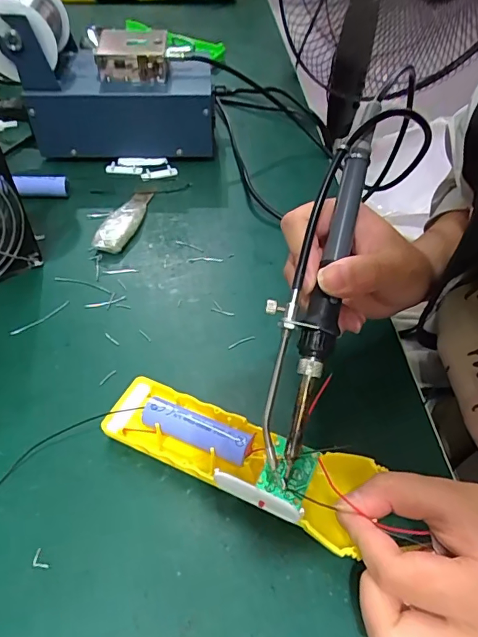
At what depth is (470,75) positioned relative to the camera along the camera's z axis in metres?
0.706

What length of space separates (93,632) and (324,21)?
742 millimetres

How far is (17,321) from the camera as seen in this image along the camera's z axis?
34.5cm

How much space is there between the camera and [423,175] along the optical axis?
30.52 inches

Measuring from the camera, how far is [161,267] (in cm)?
39.0

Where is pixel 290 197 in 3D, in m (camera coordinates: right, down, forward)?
(0.051, -0.120, 0.461)

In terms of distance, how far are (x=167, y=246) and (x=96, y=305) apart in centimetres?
8.5

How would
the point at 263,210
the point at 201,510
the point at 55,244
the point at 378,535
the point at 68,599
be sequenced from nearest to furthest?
1. the point at 378,535
2. the point at 68,599
3. the point at 201,510
4. the point at 55,244
5. the point at 263,210

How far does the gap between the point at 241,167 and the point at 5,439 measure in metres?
0.333

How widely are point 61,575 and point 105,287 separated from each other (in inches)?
8.24

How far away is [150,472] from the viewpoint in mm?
273

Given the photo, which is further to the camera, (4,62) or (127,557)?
(4,62)

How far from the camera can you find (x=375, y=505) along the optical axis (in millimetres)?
219

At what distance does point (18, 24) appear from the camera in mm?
400

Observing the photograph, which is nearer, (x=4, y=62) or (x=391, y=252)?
(x=391, y=252)

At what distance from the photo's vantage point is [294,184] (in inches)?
18.62

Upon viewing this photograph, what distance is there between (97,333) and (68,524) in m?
0.137

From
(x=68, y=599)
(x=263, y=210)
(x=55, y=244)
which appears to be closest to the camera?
(x=68, y=599)

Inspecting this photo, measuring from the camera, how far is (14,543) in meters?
0.243

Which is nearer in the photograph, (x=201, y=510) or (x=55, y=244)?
(x=201, y=510)

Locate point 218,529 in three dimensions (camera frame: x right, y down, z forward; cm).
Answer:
(-1.1, 11.7, 25.3)

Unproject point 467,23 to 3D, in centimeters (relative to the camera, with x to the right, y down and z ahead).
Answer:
(29.3, -37.7, 60.5)

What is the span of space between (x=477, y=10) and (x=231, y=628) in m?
0.724
